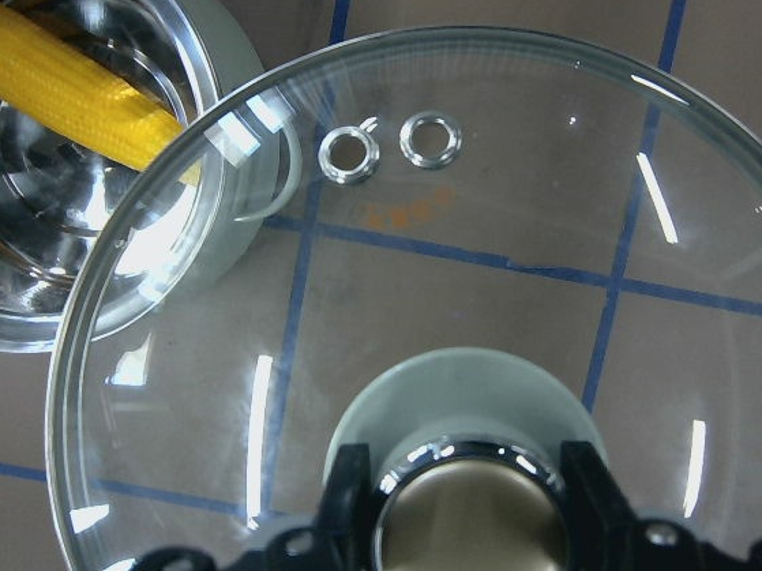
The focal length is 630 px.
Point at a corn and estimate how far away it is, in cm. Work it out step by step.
Position in the image: (26, 66)
Edge pixels: (42, 123), (83, 55)
Size in the image = √((83 − 42)² + (123 − 55)²) = 79 px
Physical size ≈ 4.7 cm
Depth = focal length × physical size ÷ size in the image = 630 × 4.7 ÷ 79 = 37.5 cm
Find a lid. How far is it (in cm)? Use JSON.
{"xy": [547, 247], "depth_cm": 40.8}
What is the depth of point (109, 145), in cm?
37.7
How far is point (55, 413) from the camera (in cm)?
19.4
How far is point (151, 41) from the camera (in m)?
0.408
